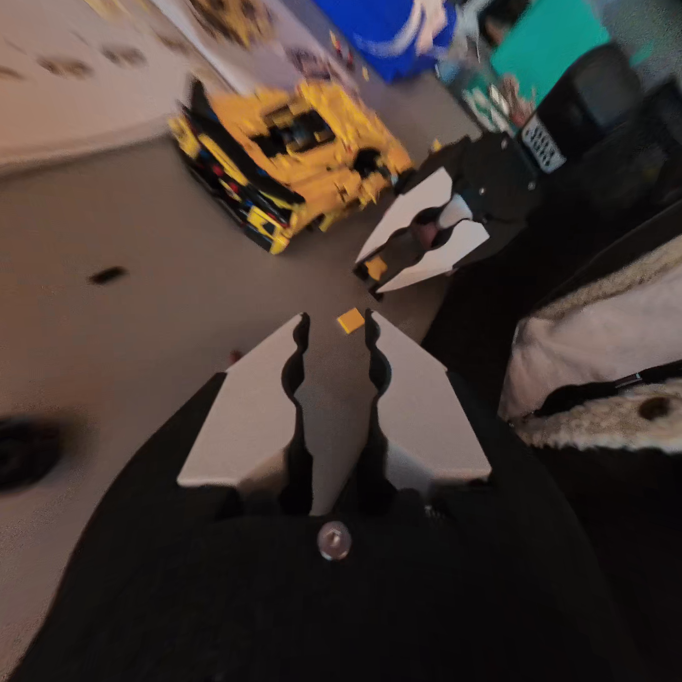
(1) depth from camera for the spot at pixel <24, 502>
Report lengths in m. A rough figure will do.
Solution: 0.12 m
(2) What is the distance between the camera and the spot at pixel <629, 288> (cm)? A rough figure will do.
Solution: 25 cm
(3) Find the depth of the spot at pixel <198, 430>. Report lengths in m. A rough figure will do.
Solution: 0.07 m
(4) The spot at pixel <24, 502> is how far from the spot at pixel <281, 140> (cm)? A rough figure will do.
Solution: 27 cm
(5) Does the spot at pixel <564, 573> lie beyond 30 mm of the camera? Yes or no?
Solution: yes
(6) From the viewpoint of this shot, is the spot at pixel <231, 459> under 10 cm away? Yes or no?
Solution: yes
